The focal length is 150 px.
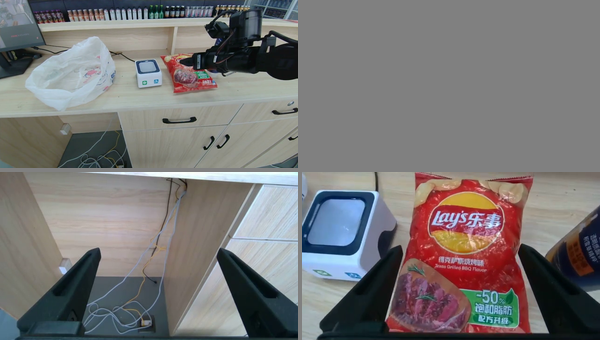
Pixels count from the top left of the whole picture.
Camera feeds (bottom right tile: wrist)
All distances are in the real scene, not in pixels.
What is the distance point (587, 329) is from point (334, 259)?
0.223 metres

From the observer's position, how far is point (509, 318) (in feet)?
0.479

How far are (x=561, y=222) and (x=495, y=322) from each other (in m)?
0.205

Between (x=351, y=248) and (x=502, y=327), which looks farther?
(x=351, y=248)

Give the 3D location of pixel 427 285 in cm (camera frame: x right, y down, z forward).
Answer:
(-2.3, 3.0, 15.5)

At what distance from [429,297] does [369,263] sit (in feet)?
0.311

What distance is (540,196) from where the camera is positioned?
0.881 ft

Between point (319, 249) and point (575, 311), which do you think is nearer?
point (575, 311)

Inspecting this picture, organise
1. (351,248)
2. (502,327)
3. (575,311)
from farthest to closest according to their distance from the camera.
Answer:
(351,248)
(502,327)
(575,311)

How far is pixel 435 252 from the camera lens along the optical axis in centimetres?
16.1

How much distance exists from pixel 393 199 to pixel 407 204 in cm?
3.3

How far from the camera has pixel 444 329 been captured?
150 millimetres

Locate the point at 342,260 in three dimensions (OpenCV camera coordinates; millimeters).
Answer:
(-125, 5, 174)

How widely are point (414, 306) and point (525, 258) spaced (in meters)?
0.113

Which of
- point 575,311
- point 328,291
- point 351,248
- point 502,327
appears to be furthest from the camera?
point 328,291

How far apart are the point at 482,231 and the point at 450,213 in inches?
1.66

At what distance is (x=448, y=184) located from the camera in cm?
19.4

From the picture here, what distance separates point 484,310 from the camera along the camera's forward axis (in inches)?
5.77

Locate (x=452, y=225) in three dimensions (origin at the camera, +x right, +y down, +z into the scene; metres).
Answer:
(0.002, -0.033, 0.166)

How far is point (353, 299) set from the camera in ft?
0.233

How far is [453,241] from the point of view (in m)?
0.161

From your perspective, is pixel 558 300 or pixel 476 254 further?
pixel 476 254

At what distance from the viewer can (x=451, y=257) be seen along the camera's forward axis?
0.516ft
